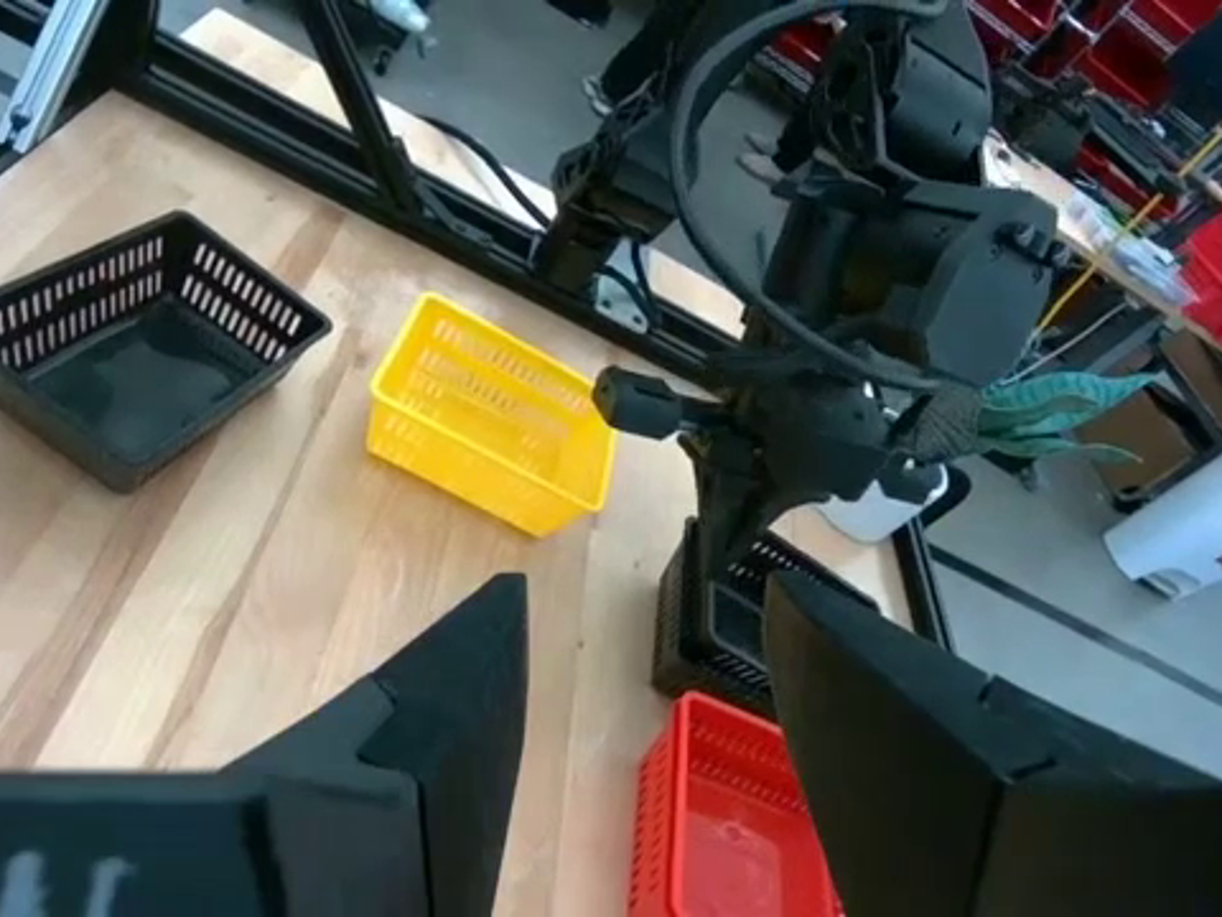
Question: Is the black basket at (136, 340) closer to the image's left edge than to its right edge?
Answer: Yes

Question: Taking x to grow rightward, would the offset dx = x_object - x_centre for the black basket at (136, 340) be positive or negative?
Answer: Negative

